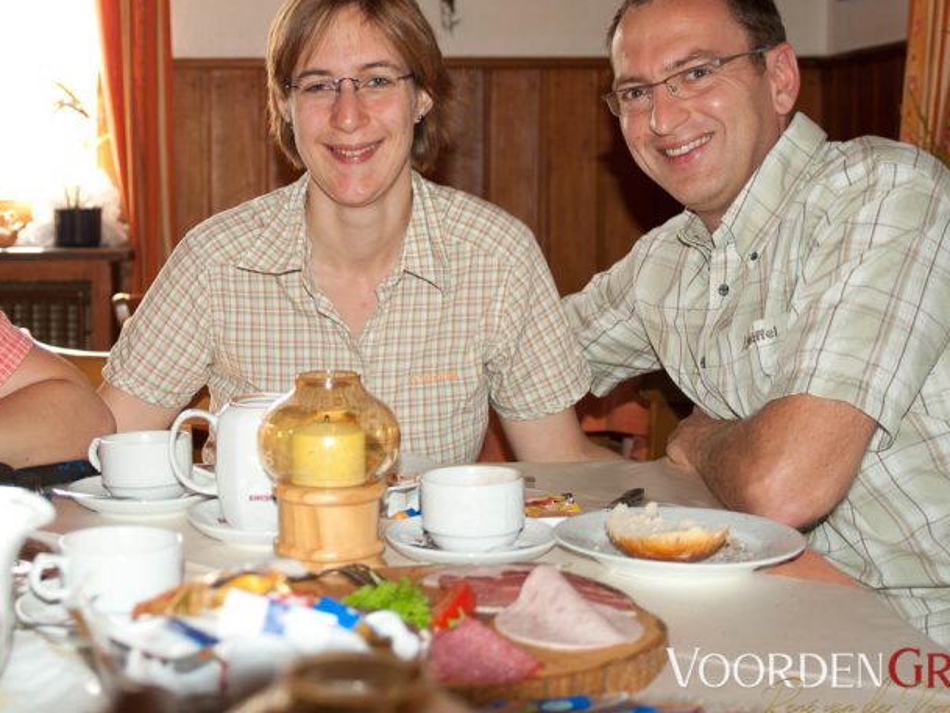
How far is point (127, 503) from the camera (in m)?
1.63
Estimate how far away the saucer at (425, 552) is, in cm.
141.9
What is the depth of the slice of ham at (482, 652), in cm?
97.4
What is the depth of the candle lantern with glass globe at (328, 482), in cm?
134.0
